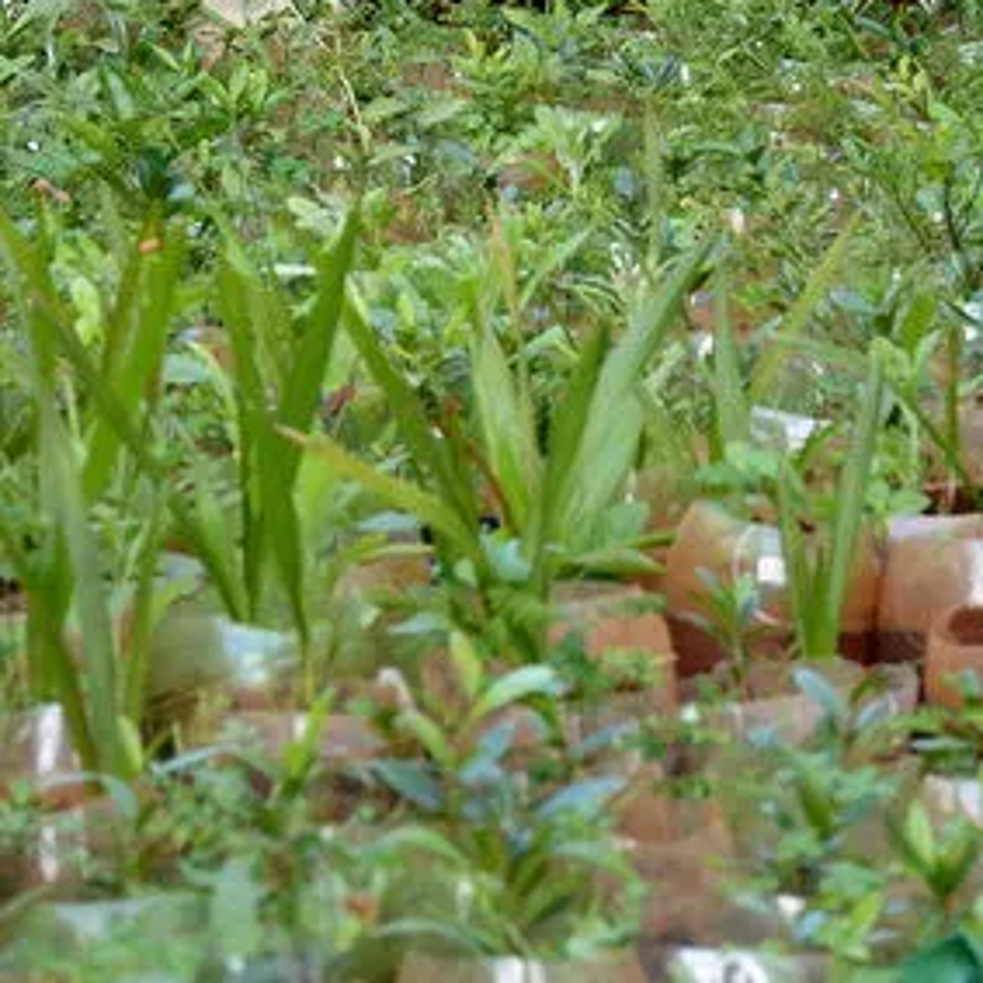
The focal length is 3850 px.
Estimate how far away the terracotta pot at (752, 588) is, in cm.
227.3
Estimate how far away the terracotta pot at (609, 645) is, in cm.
211.5
